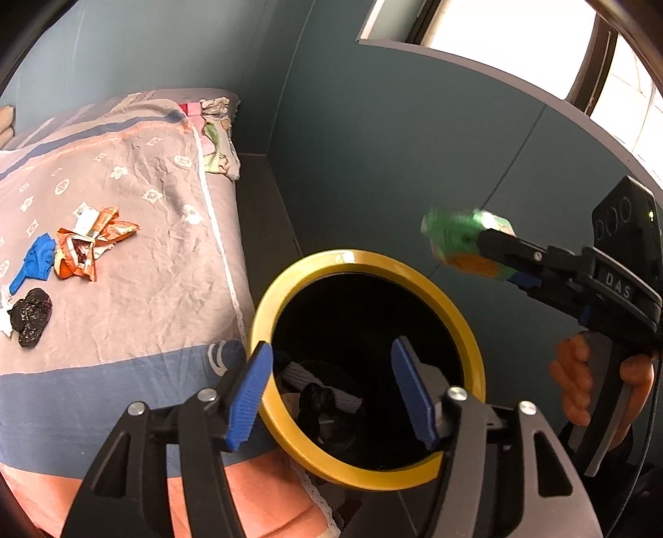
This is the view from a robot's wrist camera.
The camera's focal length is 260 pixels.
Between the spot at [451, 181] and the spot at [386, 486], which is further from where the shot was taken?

The spot at [451, 181]

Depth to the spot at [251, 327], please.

21.0 centimetres

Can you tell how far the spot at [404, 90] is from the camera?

46.1 centimetres

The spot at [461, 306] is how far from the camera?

41.7 centimetres

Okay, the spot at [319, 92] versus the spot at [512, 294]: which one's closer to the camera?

The spot at [512, 294]

